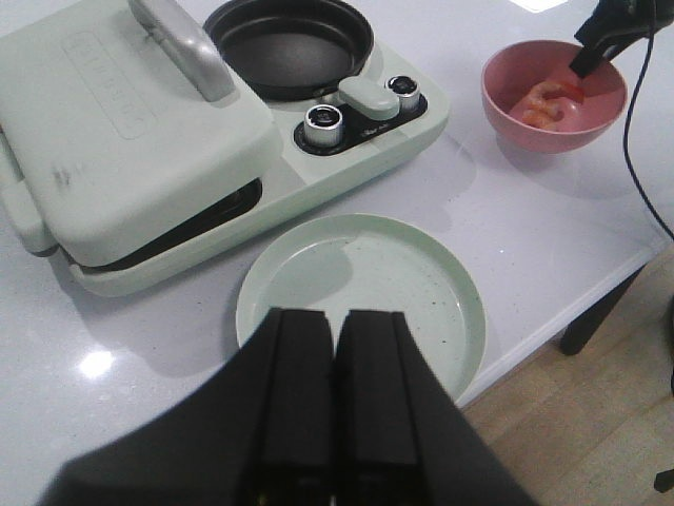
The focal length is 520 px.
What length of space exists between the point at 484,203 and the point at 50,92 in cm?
37.1

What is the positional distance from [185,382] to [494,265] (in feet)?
0.857

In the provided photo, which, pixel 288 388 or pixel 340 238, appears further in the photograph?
pixel 340 238

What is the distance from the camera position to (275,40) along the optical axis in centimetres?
53.7

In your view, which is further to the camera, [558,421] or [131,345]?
[558,421]

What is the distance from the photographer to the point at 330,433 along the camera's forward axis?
0.252 feet

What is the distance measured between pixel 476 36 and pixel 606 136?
0.212 meters

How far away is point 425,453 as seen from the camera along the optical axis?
0.071 meters

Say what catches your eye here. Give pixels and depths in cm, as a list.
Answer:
- green plate [432,274]: 42.2 cm

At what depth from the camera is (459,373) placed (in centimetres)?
36.8

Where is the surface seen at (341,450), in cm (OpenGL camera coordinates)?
(0.1, -3.2, -7.5)

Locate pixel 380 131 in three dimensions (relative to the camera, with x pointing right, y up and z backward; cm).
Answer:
(3.7, 8.5, -44.8)

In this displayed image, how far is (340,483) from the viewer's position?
0.075 metres

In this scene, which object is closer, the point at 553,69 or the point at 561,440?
the point at 553,69

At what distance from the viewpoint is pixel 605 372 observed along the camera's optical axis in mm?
1180

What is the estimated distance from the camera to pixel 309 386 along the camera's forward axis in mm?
87

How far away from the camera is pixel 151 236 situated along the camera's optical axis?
344 millimetres

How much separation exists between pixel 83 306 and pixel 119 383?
73 millimetres
